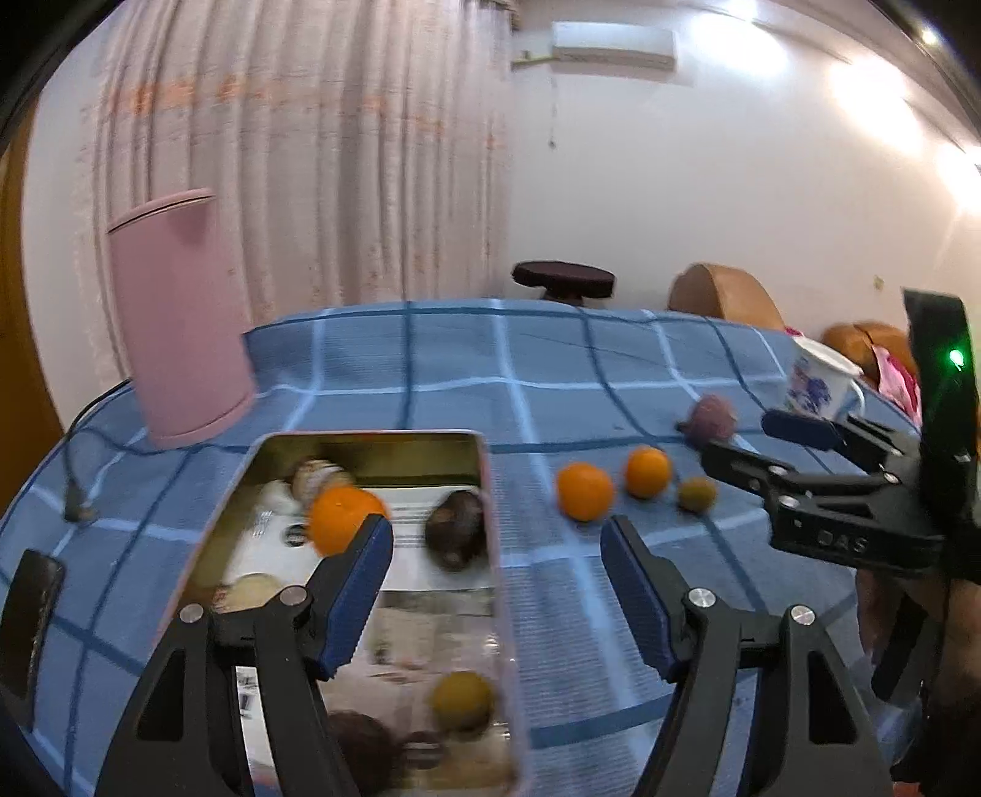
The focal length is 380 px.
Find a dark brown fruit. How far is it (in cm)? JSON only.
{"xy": [457, 534], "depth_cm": 18.2}
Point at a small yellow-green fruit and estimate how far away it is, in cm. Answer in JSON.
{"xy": [463, 699], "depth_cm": 12.3}
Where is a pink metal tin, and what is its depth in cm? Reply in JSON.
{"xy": [409, 623], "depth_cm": 16.5}
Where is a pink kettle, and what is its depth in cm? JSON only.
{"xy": [178, 319], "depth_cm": 22.9}
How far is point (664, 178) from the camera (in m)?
1.91
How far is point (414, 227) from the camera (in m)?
1.53
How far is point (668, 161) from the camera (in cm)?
183.4
